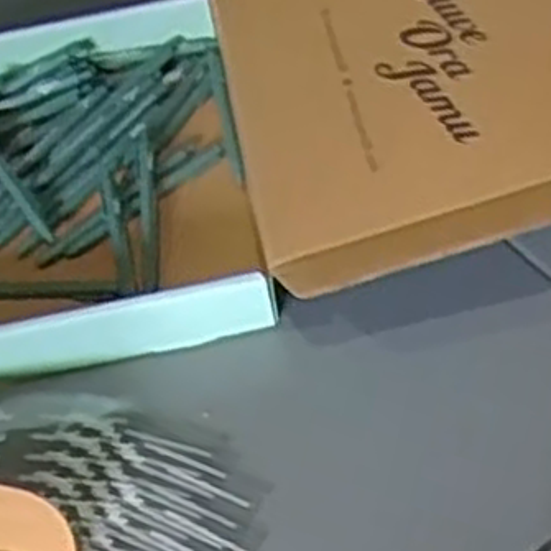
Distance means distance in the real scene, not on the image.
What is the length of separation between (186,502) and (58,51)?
1.297 feet

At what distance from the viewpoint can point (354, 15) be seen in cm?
80.7

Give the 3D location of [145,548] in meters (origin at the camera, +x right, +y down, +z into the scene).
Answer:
(-0.072, 0.152, 0.636)

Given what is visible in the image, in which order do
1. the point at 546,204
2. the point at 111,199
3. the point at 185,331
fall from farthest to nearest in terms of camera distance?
the point at 111,199, the point at 185,331, the point at 546,204

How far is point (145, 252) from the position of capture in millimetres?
789

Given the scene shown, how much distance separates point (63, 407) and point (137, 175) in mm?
185

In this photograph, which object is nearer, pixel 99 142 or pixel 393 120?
pixel 393 120

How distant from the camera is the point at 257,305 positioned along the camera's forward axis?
69.7cm

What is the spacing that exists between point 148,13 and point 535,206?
1.234 feet

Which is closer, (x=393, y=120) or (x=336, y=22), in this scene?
(x=393, y=120)

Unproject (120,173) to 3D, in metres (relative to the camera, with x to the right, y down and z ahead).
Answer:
(-0.110, -0.073, 0.809)

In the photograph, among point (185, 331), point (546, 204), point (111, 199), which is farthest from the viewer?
point (111, 199)

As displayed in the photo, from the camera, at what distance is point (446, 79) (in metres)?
0.741

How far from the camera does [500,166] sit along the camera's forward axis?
2.240ft

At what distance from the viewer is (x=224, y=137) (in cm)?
81.7

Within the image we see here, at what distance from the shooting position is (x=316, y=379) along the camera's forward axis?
0.700m

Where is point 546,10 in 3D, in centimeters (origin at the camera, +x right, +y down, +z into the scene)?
(18.2, -17.7, 74.7)

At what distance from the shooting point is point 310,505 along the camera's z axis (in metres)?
0.643

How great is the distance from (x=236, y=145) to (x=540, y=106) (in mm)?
217

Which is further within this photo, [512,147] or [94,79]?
[94,79]

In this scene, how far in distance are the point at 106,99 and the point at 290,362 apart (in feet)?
0.922

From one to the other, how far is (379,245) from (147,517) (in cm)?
20.6

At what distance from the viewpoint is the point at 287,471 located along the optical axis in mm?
655
